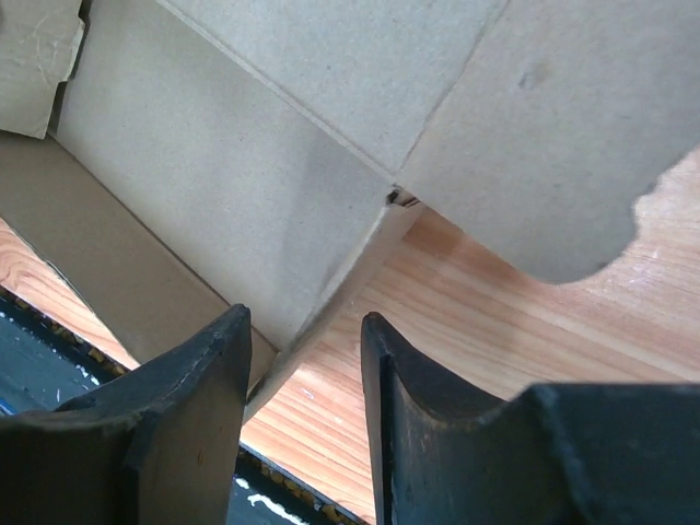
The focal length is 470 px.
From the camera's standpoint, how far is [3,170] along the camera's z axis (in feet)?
0.631

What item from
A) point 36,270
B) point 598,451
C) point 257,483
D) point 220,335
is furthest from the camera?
point 36,270

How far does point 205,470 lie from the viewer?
0.090 metres

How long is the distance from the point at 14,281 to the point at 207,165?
0.157 meters

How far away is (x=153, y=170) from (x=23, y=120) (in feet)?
0.211

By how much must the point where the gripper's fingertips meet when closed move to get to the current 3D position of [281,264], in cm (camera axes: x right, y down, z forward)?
(-1.2, -1.7, 3.4)

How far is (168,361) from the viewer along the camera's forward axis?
95 mm

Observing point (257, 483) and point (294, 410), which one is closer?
point (294, 410)

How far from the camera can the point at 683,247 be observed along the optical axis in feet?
0.447

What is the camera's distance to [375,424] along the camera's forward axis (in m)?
0.100

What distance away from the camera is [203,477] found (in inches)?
3.48

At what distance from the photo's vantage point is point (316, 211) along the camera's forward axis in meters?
0.172

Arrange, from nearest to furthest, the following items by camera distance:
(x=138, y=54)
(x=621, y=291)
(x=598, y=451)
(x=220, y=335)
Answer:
(x=598, y=451)
(x=220, y=335)
(x=621, y=291)
(x=138, y=54)

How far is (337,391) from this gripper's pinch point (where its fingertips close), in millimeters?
55

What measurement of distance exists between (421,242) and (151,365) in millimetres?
100

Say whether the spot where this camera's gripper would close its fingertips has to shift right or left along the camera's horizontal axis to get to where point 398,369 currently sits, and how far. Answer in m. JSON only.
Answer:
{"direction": "right", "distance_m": 0.024}

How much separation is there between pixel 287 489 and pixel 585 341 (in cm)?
14.9

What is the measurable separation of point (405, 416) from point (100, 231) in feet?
0.573

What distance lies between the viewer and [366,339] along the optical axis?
0.122 metres

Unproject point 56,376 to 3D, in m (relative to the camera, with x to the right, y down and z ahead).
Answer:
(-0.169, 0.066, 0.260)

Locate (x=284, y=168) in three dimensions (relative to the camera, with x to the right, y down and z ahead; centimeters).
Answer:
(-2.4, -3.5, 17.3)

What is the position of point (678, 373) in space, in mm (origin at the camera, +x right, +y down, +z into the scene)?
(98, 33, 145)

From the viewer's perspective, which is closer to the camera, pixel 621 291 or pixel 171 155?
pixel 621 291

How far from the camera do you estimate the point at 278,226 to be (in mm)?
180

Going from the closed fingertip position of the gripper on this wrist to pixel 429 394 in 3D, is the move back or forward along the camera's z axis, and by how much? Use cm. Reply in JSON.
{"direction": "back", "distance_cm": 6.9}

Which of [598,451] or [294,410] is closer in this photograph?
[598,451]

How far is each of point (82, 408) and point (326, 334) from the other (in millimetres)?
120
